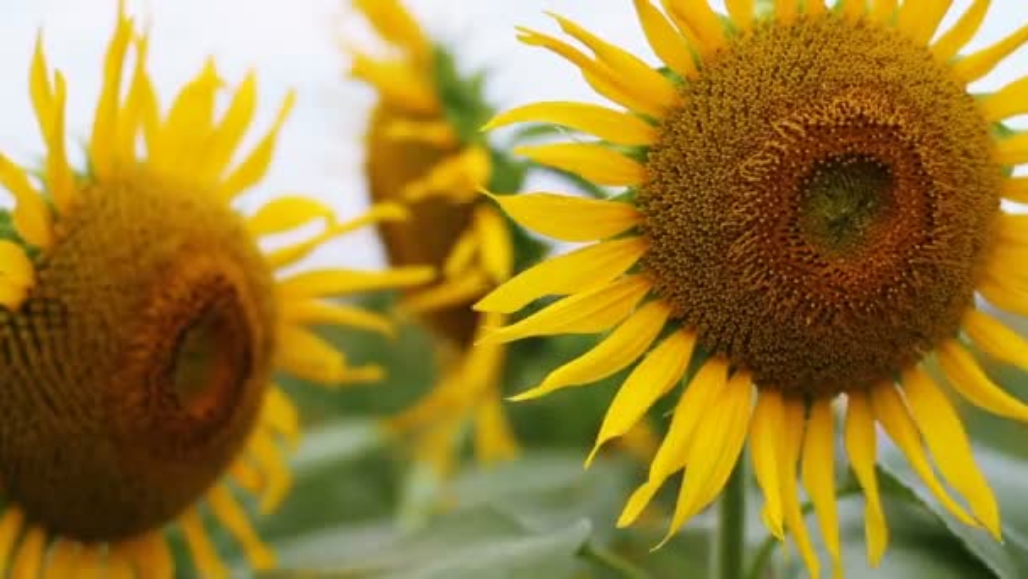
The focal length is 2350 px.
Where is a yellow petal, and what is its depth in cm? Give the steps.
Pixel: (582, 121)
Edges: (496, 115), (655, 129)
Size in pixels = sqrt((655 - 496)**2 + (129 - 115)**2) = 160 px
True size ~ 6.5 cm
Depth = focal length * true size / size in pixels = 2350 * 6.5 / 160 = 95.5 cm
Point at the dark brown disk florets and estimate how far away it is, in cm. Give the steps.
Pixel: (820, 205)
Edges: (787, 388), (854, 22)
Size in pixels = sqrt((854 - 787)**2 + (388 - 22)**2) = 372 px
True size ~ 15.1 cm
Depth = focal length * true size / size in pixels = 2350 * 15.1 / 372 = 95.4 cm
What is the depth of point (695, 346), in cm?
97.3
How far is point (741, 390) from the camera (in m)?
0.964
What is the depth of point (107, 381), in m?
1.088
